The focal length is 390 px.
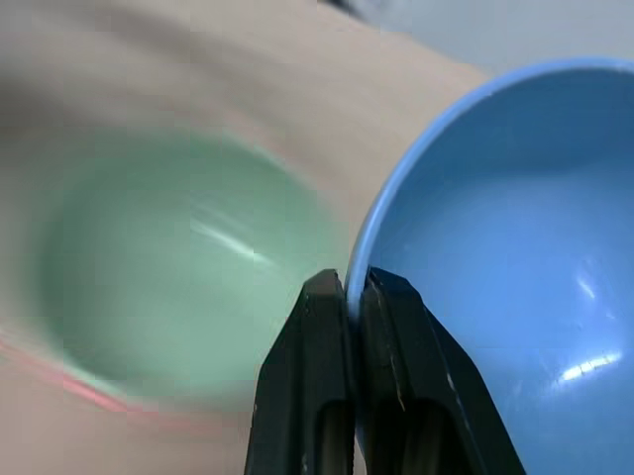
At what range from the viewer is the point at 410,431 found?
6.0cm

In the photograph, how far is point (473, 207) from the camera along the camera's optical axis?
0.119 metres

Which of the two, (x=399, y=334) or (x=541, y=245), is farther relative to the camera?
(x=541, y=245)

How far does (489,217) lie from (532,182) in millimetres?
18

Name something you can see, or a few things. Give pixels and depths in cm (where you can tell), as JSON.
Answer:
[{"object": "green bowl", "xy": [169, 268]}, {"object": "blue bowl", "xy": [515, 238], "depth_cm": 12.4}]

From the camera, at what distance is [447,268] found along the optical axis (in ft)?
0.392

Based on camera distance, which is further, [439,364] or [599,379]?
[599,379]

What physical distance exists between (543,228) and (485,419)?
0.289ft

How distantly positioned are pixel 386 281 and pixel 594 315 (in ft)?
0.312

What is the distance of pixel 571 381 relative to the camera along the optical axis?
126 mm

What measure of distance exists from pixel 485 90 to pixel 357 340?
5.9 cm

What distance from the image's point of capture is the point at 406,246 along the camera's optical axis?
0.367ft

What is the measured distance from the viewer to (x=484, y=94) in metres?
0.082

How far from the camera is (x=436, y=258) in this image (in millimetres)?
118

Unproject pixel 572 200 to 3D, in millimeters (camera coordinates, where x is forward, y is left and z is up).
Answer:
(125, -84, 12)

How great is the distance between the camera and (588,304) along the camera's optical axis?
0.421 ft

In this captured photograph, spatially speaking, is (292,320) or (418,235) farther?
(418,235)

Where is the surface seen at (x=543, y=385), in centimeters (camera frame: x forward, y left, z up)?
(12.6, -7.5, -4.8)
